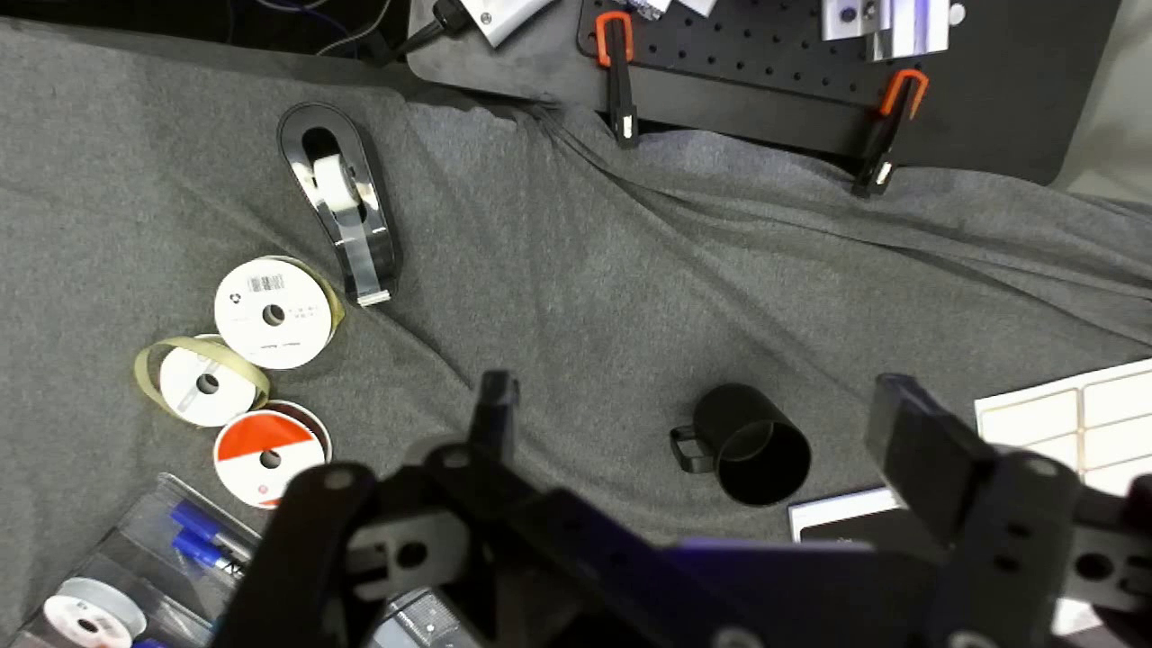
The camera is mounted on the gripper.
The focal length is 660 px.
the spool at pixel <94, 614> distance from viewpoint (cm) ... 58.9
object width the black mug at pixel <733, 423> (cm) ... 11.8
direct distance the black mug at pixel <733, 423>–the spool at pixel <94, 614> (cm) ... 59.3
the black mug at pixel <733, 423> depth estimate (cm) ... 58.0
